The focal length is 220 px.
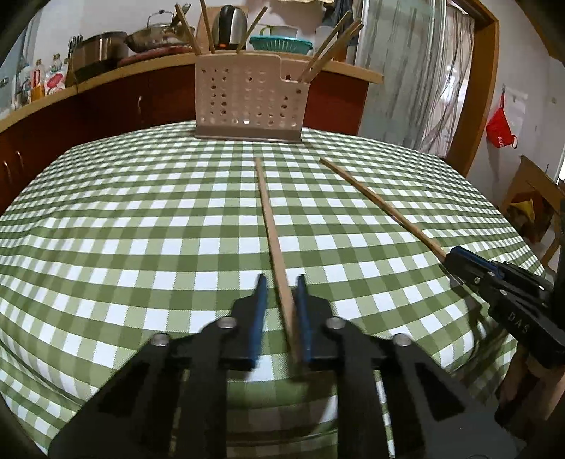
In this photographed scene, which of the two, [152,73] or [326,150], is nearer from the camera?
[326,150]

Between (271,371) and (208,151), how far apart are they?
28.5cm

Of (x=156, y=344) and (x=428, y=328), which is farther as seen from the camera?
(x=428, y=328)

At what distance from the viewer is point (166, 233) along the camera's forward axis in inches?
6.03

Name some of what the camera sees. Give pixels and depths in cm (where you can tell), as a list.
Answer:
- green checked tablecloth [141, 219]: 16.1 cm
- kettle [231, 26]
- teal colander [280, 44]: 66.6 cm
- beige perforated utensil holder [247, 99]: 28.7 cm

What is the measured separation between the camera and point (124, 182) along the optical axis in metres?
0.21

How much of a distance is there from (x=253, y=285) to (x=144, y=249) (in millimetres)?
87

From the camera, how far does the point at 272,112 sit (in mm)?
307

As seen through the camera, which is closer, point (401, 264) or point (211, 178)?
point (401, 264)

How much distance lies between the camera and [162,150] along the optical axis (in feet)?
0.93

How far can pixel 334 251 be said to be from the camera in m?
0.16

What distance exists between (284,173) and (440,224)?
204 mm

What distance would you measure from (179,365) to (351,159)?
1.119ft

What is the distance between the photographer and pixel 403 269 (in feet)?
0.50

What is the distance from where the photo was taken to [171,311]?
10.8cm

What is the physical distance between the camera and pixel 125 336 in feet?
0.29

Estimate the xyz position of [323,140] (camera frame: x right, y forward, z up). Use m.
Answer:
(0.077, 0.377, 0.162)

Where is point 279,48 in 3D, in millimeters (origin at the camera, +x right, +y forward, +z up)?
(-10, 688, 757)
